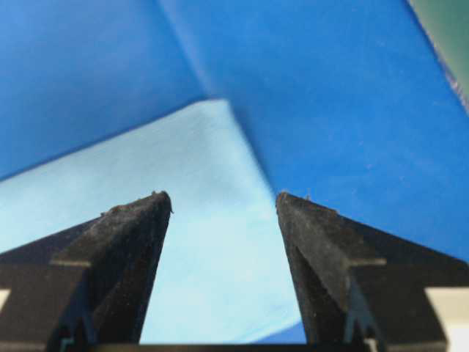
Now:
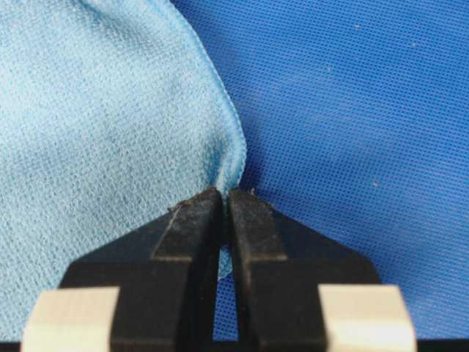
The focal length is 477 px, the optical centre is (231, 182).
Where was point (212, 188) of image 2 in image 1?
moved
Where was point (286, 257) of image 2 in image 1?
on the gripper
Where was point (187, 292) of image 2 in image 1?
on the gripper
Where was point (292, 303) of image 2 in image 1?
on the gripper
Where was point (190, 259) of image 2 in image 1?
on the gripper
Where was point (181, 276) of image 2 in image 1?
on the gripper
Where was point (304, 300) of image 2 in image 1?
on the gripper
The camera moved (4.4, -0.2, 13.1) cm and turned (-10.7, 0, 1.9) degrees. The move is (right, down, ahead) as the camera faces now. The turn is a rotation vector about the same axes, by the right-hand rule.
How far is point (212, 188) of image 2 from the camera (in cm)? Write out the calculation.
Same point in image 1: it moved, so can't triangulate
Depth ≈ 14.7 cm
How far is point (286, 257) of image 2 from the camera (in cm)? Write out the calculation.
Same point in image 1: it moves with the camera, so can't triangulate
Depth ≈ 9.1 cm
